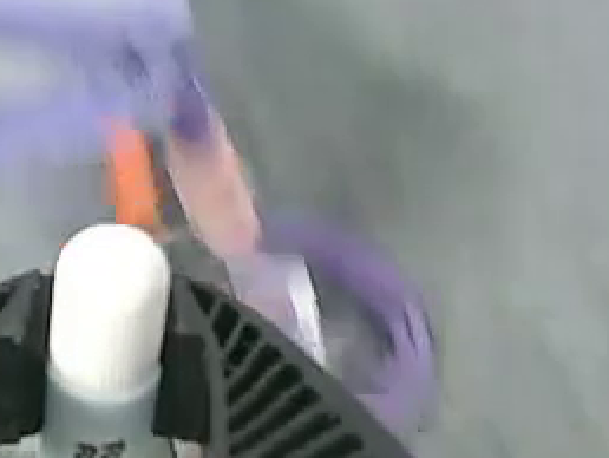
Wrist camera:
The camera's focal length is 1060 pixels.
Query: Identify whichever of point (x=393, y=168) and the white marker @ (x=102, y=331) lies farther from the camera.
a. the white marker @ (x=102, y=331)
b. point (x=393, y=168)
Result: b
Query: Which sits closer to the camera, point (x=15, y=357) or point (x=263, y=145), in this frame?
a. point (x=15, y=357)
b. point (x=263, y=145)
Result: a
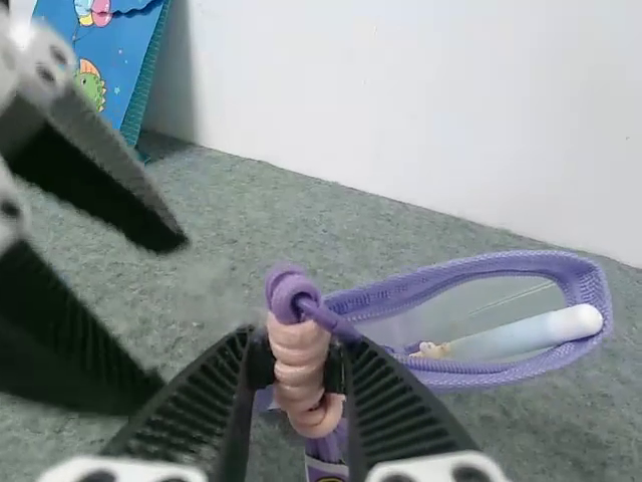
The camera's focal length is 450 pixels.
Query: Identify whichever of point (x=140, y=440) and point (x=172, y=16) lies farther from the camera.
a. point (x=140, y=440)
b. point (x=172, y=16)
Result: b
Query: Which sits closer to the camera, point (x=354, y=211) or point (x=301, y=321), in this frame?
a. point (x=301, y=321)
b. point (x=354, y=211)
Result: a
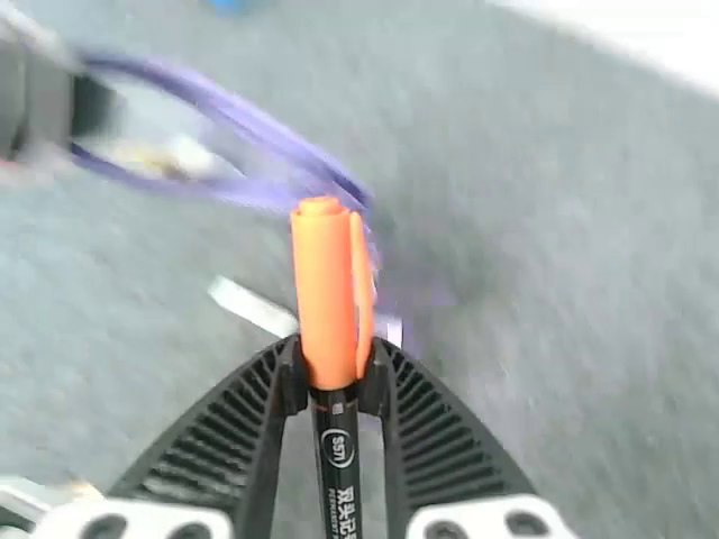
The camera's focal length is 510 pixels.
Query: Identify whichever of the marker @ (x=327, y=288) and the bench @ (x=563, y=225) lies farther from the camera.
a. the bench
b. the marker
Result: a
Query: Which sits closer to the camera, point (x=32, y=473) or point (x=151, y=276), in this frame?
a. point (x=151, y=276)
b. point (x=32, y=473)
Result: b
